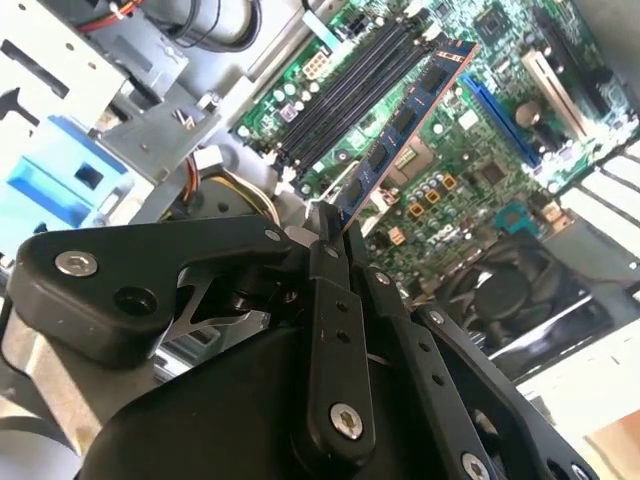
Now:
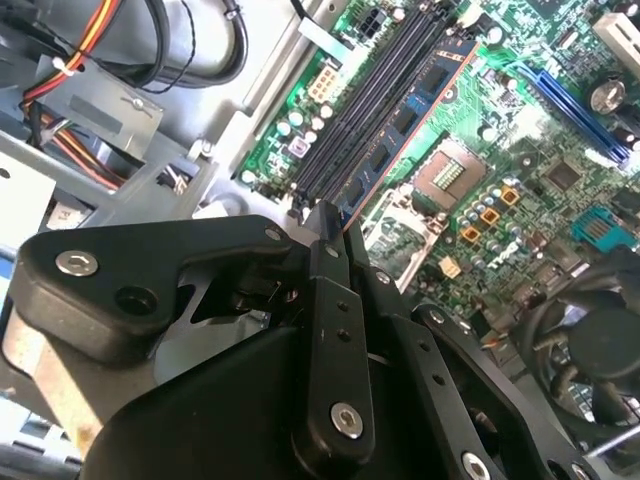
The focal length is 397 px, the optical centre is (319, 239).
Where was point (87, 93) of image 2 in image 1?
[130, 35]
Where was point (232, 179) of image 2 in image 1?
[229, 133]
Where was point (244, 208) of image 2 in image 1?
[235, 160]
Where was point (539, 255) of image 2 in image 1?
[468, 236]
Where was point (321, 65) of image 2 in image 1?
[316, 50]
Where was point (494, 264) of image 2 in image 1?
[433, 240]
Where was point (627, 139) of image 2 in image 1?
[540, 150]
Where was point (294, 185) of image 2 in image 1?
[280, 144]
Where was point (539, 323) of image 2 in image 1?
[458, 285]
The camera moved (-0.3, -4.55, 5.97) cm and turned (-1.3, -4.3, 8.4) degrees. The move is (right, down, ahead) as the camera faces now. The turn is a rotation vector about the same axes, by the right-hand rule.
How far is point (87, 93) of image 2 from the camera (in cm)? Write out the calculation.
In image 1: (130, 35)
Lens distortion: small
Corrected for the turn = (130, 35) rotated by (1.3, 4.3, -8.4) degrees = (136, 58)
Disparity in x = 136 − 87 = 49 px
Pixels from centre = 136 − 319 = -183 px
Depth = (focal length × move right − pixels from centre × move ahead) / disparity = (397 × (-0.3) − (-183) × 5.97) / 49 = (-119.1 − (-1092.51)) / 49 = 973.41 / 49 = 19.9 cm
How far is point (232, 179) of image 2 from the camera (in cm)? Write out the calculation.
In image 1: (229, 133)
Lens distortion: small
Corrected for the turn = (229, 133) rotated by (1.3, 4.3, -8.4) degrees = (244, 137)
Disparity in y = 137 − 179 = -42 px
Pixels from centre = 137 − 239 = -102 px
Depth = (focal length × move down − pixels from centre × move ahead) / disparity = (397 × (-4.55) − (-102) × 5.97) / (-42) = (-1806.35 − (-608.94)) / (-42) = -1197.41 / (-42) = 28.5 cm
